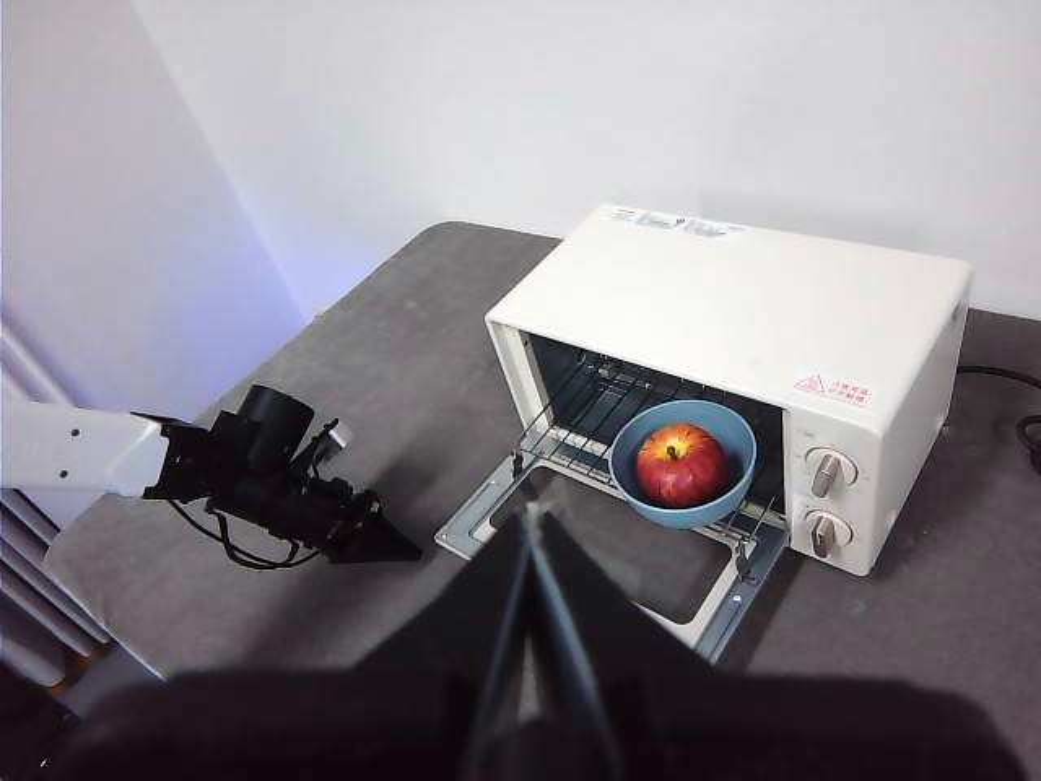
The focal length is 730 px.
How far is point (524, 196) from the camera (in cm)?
109.7
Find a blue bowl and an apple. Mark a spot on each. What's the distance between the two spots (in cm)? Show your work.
Blue bowl: pixel (718, 418), depth ≈ 61.9 cm
Apple: pixel (680, 462), depth ≈ 57.9 cm
Gap in the image plane ≈ 5.1 cm
Depth gap = 61.9 − 57.9 = 4.0 cm
Distance = √(gap in the image plane² + depth gap²) = √(5.1² + 4.0²) = 6.5 cm
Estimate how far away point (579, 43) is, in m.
0.867
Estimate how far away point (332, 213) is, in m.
1.397
